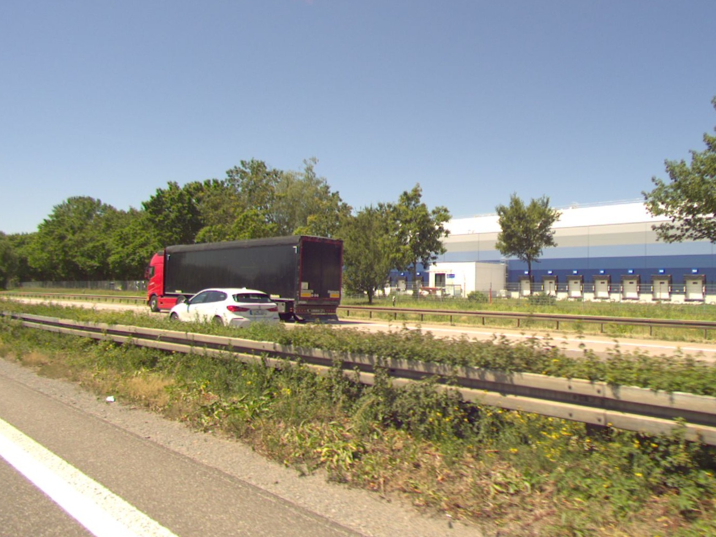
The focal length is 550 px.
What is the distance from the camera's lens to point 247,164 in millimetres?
70649

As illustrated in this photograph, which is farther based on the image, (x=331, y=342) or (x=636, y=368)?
(x=331, y=342)

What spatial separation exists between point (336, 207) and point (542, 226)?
89.4ft

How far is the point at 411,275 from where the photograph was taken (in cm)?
5762

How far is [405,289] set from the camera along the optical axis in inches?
1880

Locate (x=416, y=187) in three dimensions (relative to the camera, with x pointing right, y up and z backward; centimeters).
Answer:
(547, 727, -5063)

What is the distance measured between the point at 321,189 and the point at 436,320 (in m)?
39.7

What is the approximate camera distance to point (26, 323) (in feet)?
47.0

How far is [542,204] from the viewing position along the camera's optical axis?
42.6 meters

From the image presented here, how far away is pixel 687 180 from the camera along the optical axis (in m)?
30.6

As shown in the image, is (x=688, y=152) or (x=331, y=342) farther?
(x=688, y=152)

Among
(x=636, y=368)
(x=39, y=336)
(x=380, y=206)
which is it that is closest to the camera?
(x=636, y=368)

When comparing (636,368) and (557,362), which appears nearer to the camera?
(636,368)

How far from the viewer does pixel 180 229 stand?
261 ft

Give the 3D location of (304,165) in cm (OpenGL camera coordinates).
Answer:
(-627, 1194, -6676)

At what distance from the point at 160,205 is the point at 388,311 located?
3202 inches

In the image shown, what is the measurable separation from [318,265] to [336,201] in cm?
3962

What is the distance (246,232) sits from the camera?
67.4 meters

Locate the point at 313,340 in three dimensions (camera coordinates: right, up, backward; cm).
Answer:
(-108, -171, -1369)

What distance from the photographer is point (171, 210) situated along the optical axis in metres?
77.8

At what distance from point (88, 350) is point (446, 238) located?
42.1m

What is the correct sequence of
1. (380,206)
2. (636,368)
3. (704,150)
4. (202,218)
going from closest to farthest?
(636,368) < (704,150) < (380,206) < (202,218)

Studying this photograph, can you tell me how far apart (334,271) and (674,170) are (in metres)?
21.8
